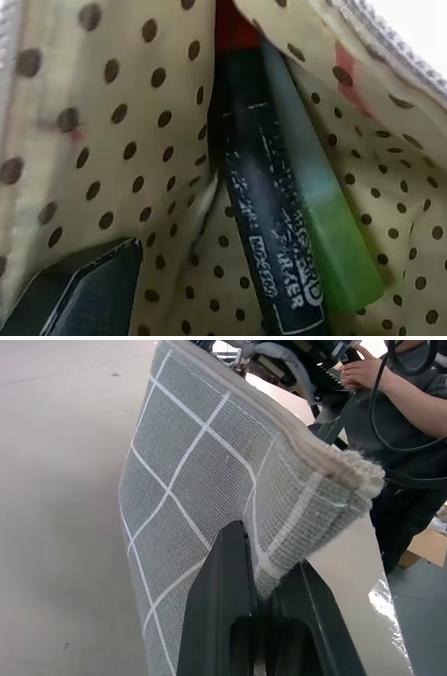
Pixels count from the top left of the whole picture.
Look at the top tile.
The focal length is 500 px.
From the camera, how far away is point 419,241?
0.12 meters

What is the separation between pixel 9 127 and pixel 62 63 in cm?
1.2

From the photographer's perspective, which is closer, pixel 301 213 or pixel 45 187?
pixel 45 187

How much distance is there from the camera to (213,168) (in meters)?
0.14

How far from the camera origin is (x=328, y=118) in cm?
14.0

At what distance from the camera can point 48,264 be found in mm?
76

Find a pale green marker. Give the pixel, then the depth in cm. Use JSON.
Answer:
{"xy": [327, 237], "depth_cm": 13.6}

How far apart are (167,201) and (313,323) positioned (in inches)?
2.07

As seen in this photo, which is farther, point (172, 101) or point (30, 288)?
point (172, 101)

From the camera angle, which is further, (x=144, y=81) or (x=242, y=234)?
(x=242, y=234)

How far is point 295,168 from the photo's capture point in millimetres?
137

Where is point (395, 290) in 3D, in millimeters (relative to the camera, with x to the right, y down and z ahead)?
(50, 35, 138)

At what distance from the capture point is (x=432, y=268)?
111 mm

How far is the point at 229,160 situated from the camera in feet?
0.44

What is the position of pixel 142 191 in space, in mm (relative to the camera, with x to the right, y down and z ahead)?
(-16, 5, 100)

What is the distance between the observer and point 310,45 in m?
0.09

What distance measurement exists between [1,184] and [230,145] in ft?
0.25

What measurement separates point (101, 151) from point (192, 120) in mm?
35
